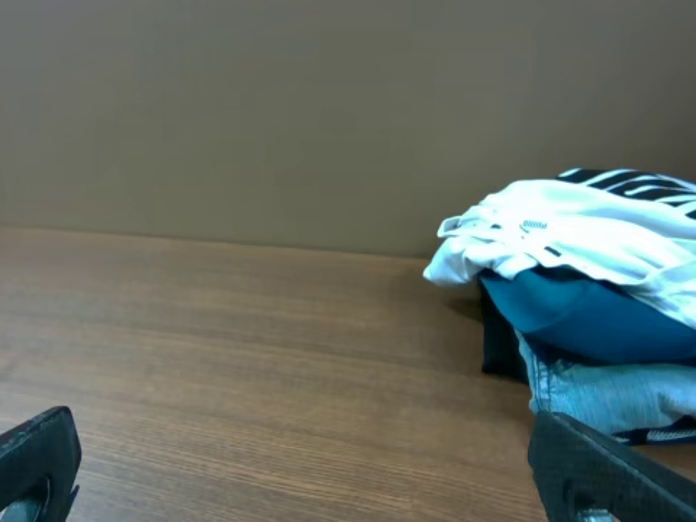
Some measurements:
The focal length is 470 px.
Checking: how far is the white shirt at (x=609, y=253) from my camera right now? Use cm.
Somewhere near 35.8 centimetres.
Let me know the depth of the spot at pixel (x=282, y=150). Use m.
Roughly 0.592 metres from the viewpoint.
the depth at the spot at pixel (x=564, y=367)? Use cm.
The camera is 34.9 centimetres from the spot at pixel (x=564, y=367).
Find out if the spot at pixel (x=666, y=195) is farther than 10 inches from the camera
yes
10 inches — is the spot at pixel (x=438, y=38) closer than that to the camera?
no
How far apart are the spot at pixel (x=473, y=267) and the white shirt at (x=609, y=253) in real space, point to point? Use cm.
I'd say 10.6 centimetres.
